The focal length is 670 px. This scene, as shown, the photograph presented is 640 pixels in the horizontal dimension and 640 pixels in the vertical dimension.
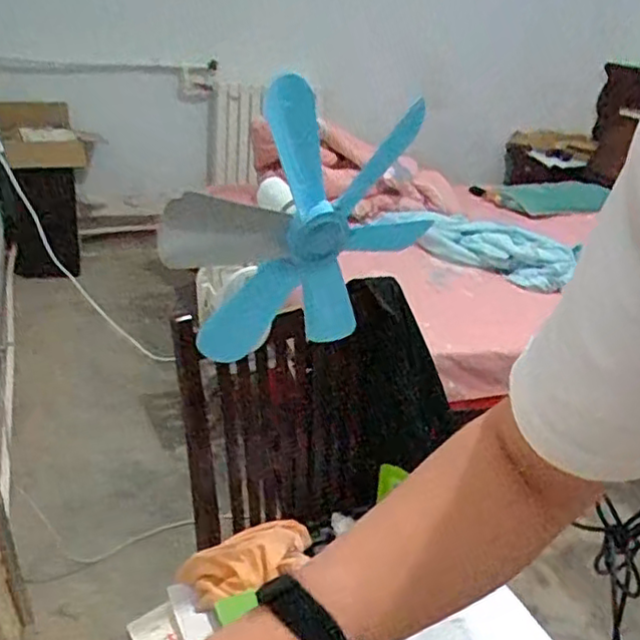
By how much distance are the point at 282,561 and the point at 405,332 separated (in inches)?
17.61

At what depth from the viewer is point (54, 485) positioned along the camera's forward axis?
1.902m

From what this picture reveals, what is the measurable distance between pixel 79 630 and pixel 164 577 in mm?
230

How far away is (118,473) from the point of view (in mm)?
2054

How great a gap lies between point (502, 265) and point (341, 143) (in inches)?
32.24

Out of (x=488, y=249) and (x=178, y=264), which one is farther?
(x=488, y=249)

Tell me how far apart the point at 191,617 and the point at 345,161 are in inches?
82.61

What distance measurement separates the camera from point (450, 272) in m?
2.404

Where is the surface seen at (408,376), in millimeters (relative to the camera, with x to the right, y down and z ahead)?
(167, 107, 1266)

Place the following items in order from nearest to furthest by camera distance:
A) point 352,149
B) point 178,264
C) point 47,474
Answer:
1. point 178,264
2. point 47,474
3. point 352,149

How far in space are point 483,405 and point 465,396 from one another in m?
0.100

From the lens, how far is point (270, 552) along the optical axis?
3.663 ft

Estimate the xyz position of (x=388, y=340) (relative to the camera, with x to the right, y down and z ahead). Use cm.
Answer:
(12.4, 3.7, 121.0)

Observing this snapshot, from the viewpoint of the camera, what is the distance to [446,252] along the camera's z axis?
97.23 inches

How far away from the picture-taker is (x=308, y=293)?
89.9 cm

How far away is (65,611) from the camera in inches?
59.09

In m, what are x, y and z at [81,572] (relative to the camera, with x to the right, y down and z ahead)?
(-0.573, 0.606, 1.617)

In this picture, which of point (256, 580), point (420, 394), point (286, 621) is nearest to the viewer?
point (286, 621)

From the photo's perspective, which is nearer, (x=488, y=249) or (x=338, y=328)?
(x=338, y=328)

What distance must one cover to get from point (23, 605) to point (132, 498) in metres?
0.686

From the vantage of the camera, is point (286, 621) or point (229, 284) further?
point (229, 284)

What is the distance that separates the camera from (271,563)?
1112mm

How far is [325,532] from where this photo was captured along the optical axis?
1246mm
